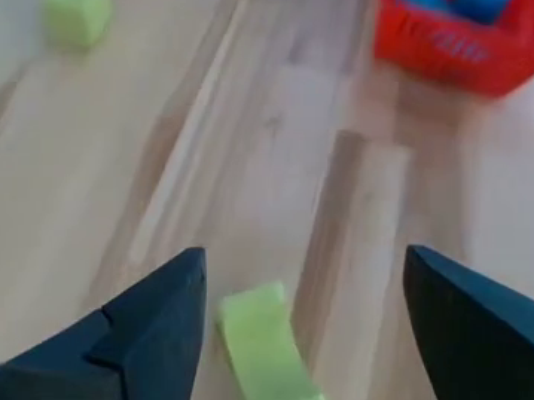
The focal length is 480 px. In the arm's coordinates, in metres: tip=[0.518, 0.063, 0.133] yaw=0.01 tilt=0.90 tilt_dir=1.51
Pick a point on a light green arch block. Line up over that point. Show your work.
Light green arch block: pixel (268, 369)
Spot straight below the gripper: (265, 365)
Gap right in the picture ≈ 0.001 m
Gap up in the picture ≈ -0.002 m
Picture right, in the arm's axes = (cos(yaw), sin(yaw)) = (cos(0.01), sin(0.01)) = (1.000, 0.010)
Picture up, in the arm's axes = (-sin(yaw), cos(yaw)) = (-0.010, 1.000)
Move = gap right · picture right + gap up · picture up = 0.001 · (1.000, 0.010) + (-0.002) · (-0.010, 1.000) = (0.001, -0.002) m
Goal = tip + move = (0.518, 0.063) + (0.001, -0.002) = (0.519, 0.061) m
Length of the move = √(0.001² + (-0.002)²) = 0.002 m
Already lined up (within 0.02 m)? 0.002 < 0.02, so yes
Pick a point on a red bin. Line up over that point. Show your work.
Red bin: pixel (470, 52)
Spot straight below the gripper: (265, 365)
Gap right in the picture ≈ 0.120 m
Gap up in the picture ≈ 0.173 m
Picture right, in the arm's axes = (cos(yaw), sin(yaw)) = (cos(0.01), sin(0.01)) = (1.000, 0.010)
Picture up, in the arm's axes = (-sin(yaw), cos(yaw)) = (-0.010, 1.000)
Move = gap right · picture right + gap up · picture up = 0.120 · (1.000, 0.010) + 0.173 · (-0.010, 1.000) = (0.118, 0.174) m
Goal = tip + move = (0.518, 0.063) + (0.118, 0.174) = (0.636, 0.237) m
Length of the move = √(0.118² + 0.174²) = 0.210 m
Already lined up (within 0.02 m)? 0.210 ≥ 0.02, so no
